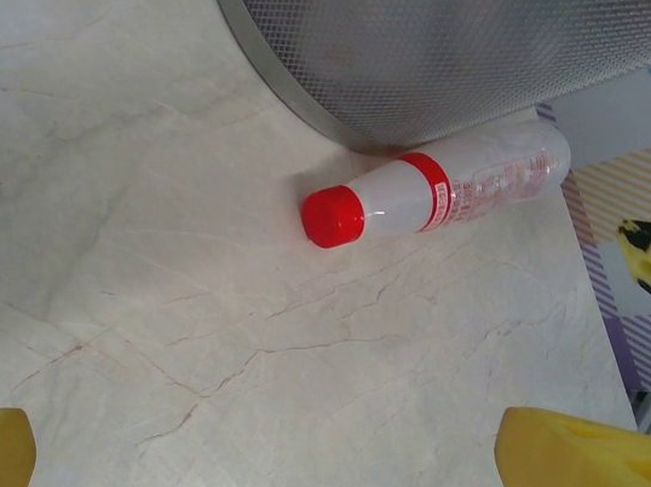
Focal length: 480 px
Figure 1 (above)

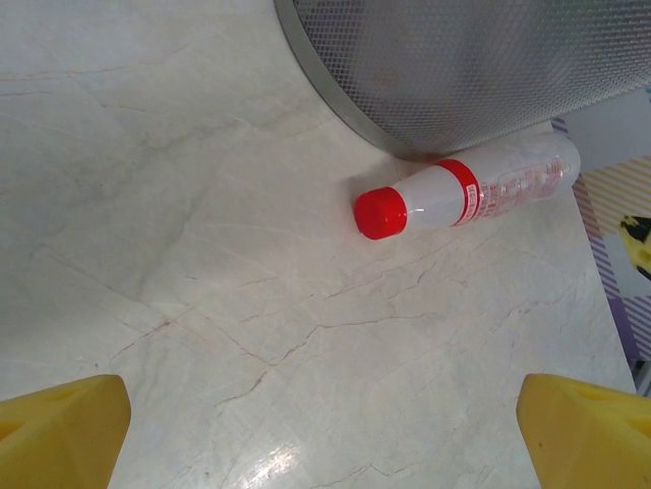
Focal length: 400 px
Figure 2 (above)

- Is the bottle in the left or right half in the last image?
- right
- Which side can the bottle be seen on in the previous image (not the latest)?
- right
